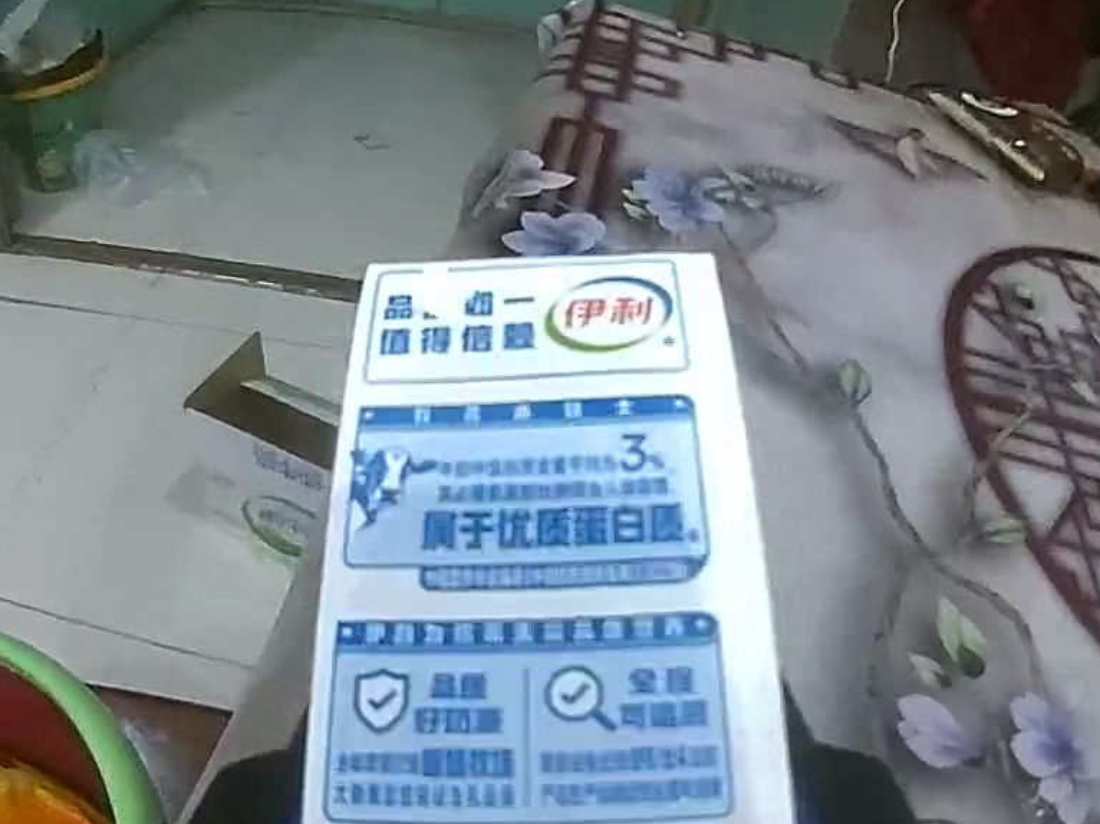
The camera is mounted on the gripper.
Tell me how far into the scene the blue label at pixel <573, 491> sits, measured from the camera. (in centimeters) Approximately 9.8 centimeters.
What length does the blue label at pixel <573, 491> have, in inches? It comes to about 1.6 inches.
